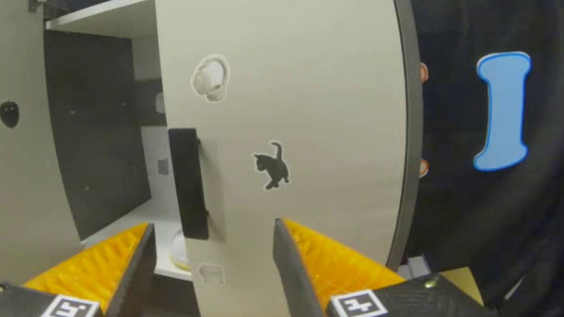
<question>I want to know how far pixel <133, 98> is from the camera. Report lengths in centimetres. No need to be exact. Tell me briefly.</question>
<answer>The distance from the camera to pixel <133, 98> is 61 cm.</answer>
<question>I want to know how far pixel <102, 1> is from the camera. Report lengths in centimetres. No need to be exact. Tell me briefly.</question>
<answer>The distance from the camera to pixel <102, 1> is 46 cm.</answer>
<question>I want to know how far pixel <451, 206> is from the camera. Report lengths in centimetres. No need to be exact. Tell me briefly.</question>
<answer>The distance from the camera to pixel <451, 206> is 74 cm.</answer>
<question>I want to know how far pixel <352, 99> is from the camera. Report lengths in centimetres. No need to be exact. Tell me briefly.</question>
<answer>The distance from the camera to pixel <352, 99> is 30 cm.</answer>
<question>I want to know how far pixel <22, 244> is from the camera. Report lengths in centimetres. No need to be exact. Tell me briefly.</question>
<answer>The distance from the camera to pixel <22, 244> is 33 cm.</answer>
